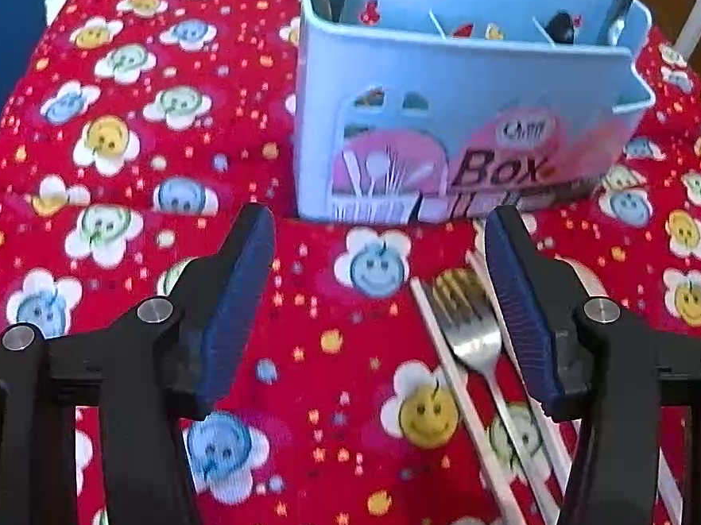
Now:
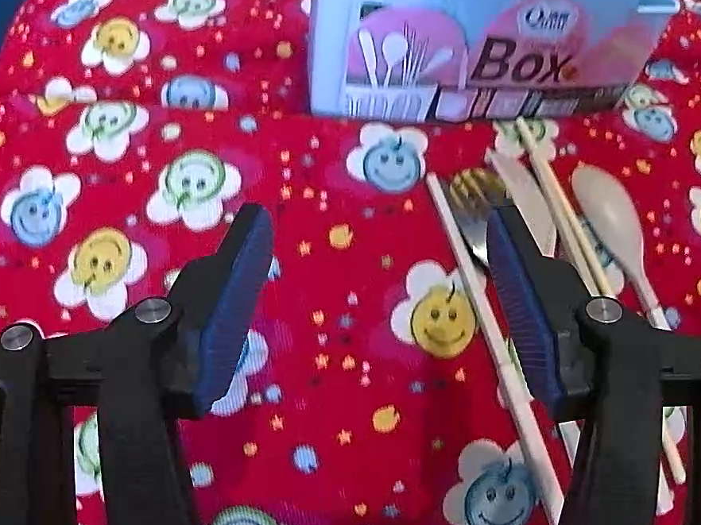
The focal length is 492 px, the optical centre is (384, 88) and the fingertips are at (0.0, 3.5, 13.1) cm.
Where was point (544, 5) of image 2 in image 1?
[521, 119]
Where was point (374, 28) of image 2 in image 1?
[358, 148]
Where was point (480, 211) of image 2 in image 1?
[461, 312]
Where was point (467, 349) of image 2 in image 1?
[451, 439]
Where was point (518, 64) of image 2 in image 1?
[496, 170]
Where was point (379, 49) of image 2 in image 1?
[363, 166]
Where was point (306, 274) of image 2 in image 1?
[301, 377]
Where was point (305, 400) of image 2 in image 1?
[305, 490]
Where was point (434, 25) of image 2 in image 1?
[415, 144]
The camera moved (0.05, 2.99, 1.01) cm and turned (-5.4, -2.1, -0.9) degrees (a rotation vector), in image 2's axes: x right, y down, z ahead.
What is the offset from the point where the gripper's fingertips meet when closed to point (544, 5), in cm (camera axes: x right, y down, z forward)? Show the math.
In image 1: (521, 119)
Lens distortion: small
With the camera's turn undone = (521, 119) rotated by (5.4, 2.1, 0.9) degrees = (540, 75)
Disparity in y = 75 - 5 = 70 px
Pixels from centre = 75 - 88 = -13 px
Depth = (focal length * move down - pixels from centre * move ahead) / disparity = (492 * 2.99 - (-13) * 1.01) / 70 = (1471.08 - (-13.13)) / 70 = 1484.21 / 70 = 21.2 cm
Right of the camera ≈ 7.2 cm
Down from the camera ≈ -3.7 cm
From the fingertips = (right, down, depth) - fingertips = (7.2, -3.7, 21.2) - (0.0, 3.5, 13.1) = (7.2, -7.2, 8.1) cm
Between the fingers? no
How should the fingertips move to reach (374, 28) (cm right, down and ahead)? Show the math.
In image 1: (358, 148)
Lens distortion: small
With the camera's turn undone = (358, 148) rotated by (5.4, 2.1, 0.9) degrees = (376, 101)
Disparity in y = 101 - 28 = 73 px
Pixels from centre = 101 - 88 = 13 px
Depth = (focal length * move down - pixels from centre * move ahead) / disparity = (492 * 2.99 - 13 * 1.01) / 73 = (1471.08 - 13.13) / 73 = 1457.95 / 73 = 20.0 cm
Right of the camera = (x - centre x) * depth / focal length = (374 - 384) * 20.0 / 492 = -0.4 cm
Down from the camera = (y - centre y) * depth / focal length = (28 - 88) * 20.0 / 492 = -2.4 cm
From the fingertips = (right, down, depth) - fingertips = (-0.4, -2.4, 20.0) - (0.0, 3.5, 13.1) = (-0.4, -5.9, 6.9) cm
Between the fingers? no
